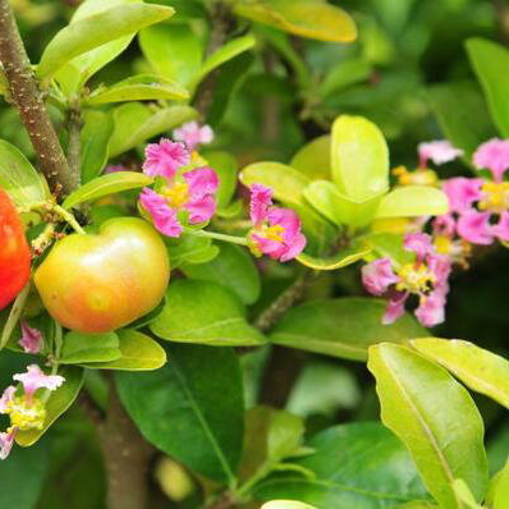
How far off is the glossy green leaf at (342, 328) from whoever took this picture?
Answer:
0.273 m.
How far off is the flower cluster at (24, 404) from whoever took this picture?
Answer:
0.244 m.
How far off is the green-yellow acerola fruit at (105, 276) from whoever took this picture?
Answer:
0.233 m.
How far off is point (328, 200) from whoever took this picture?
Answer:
0.261 m.
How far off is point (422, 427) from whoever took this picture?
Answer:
0.241 m.
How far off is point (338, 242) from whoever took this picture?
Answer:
0.264 m.
